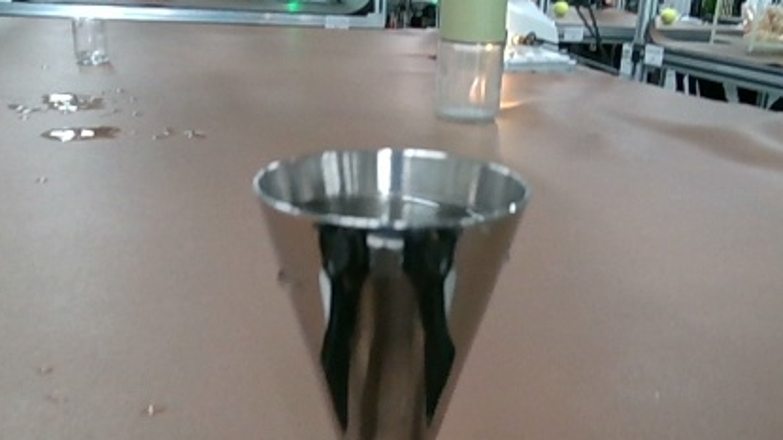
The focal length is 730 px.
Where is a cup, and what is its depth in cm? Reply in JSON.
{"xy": [466, 68], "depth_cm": 77.3}
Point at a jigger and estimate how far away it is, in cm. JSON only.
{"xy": [391, 238], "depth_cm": 12.3}
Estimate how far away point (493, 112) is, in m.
0.795
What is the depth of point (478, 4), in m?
0.753
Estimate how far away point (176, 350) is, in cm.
29.1
